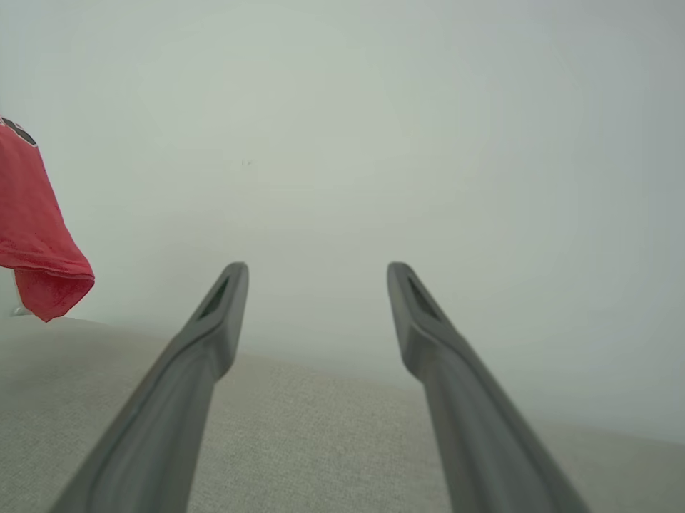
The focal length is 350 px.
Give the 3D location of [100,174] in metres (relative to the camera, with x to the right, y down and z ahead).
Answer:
(-0.505, -0.172, 0.678)

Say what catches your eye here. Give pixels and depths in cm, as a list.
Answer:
- pale wall [393, 142]: 51.9 cm

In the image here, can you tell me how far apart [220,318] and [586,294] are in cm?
55.0

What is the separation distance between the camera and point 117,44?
1.985 feet

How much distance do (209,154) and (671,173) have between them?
0.668 meters

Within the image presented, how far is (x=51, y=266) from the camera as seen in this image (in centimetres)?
32.5

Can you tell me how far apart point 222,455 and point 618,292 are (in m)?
0.524

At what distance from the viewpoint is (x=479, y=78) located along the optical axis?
476 mm

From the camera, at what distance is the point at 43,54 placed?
0.653 metres

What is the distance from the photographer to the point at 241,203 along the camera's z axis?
0.604 m

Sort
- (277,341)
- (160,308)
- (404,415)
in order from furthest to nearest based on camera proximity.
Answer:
(160,308) > (277,341) > (404,415)

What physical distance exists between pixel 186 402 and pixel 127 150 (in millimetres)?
743

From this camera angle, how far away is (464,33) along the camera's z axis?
47.0 centimetres

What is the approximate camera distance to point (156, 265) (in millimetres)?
687

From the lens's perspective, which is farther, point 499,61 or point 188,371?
point 499,61

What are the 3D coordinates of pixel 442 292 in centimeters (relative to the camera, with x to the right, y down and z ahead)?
(15.1, 5.4, 54.4)

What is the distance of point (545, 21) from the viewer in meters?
0.446

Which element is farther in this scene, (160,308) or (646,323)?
(160,308)
